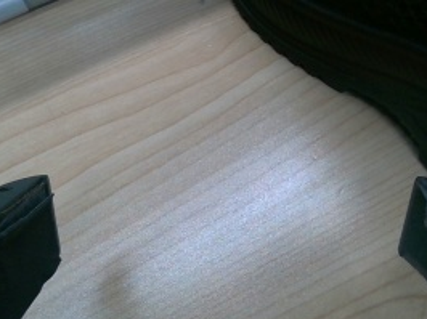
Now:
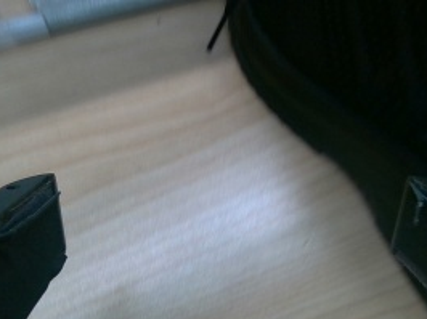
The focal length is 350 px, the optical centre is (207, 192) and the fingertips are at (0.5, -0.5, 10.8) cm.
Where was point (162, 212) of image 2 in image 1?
[171, 178]
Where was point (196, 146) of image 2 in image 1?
[200, 103]
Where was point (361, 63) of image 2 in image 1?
out of view
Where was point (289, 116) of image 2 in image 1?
[300, 55]
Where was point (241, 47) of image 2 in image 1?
out of view
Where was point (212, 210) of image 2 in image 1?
[227, 169]
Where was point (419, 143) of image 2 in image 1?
out of view
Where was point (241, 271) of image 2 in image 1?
[267, 231]
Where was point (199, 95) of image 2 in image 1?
[198, 48]
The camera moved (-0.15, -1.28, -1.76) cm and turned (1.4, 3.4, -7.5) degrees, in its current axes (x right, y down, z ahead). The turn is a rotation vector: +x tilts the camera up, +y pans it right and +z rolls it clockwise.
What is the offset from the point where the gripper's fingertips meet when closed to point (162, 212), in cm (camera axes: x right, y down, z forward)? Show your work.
Same point in image 1: (171, 178)
Lens distortion: small
With the camera's turn undone = (171, 178) rotated by (-1.4, -3.4, 7.5) degrees = (152, 180)
Disparity in y = 180 − 212 = -32 px
Pixels from centre = 180 − 192 = -12 px
Depth = (focal length × move down − pixels from centre × move ahead) ÷ disparity = (350 × (-1.28) − (-12) × (-1.76)) ÷ (-32) = (-448 − 21.12) ÷ (-32) = -469.12 ÷ (-32) = 14.7 cm
Right of the camera = (x − centre x) × depth ÷ focal length = (162 − 207) × 14.7 ÷ 350 = -1.9 cm
Down from the camera = (y − centre y) × depth ÷ focal length = (212 − 192) × 14.7 ÷ 350 = 0.8 cm
From the fingertips = (right, down, depth) − fingertips = (-1.9, 0.8, 14.7) − (0.5, -0.5, 10.8) = (-2.4, 1.3, 3.9) cm
If I closed now, would that point be between the fingertips? no
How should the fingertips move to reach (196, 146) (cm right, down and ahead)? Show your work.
Same point in image 1: (200, 103)
Lens distortion: small
With the camera's turn undone = (200, 103) rotated by (-1.4, -3.4, 7.5) degrees = (190, 110)
Disparity in y = 110 − 146 = -36 px
Pixels from centre = 110 − 192 = -82 px
Depth = (focal length × move down − pixels from centre × move ahead) ÷ disparity = (350 × (-1.28) − (-82) × (-1.76)) ÷ (-36) = (-448 − 144.32) ÷ (-36) = -592.32 ÷ (-36) = 16.5 cm
Right of the camera = (x − centre x) × depth ÷ focal length = (196 − 207) × 16.5 ÷ 350 = -0.5 cm
Down from the camera = (y − centre y) × depth ÷ focal length = (146 − 192) × 16.5 ÷ 350 = -2.2 cm
From the fingertips = (right, down, depth) − fingertips = (-0.5, -2.2, 16.5) − (0.5, -0.5, 10.8) = (-1.0, -1.7, 5.7) cm
If I closed now, would that point be between the fingertips? no
